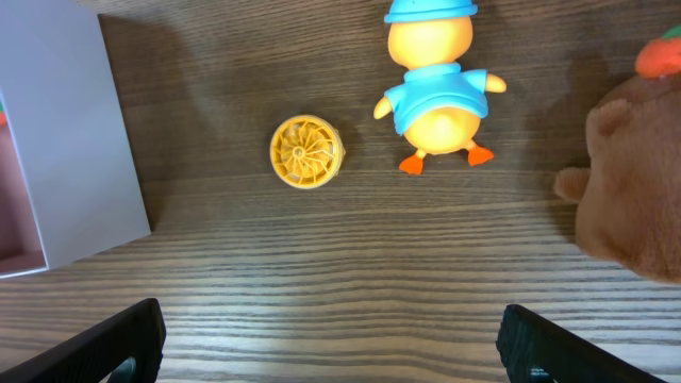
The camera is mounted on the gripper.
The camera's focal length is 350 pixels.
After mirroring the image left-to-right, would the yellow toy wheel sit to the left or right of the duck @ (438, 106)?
Right.
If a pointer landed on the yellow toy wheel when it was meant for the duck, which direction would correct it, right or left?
Right.
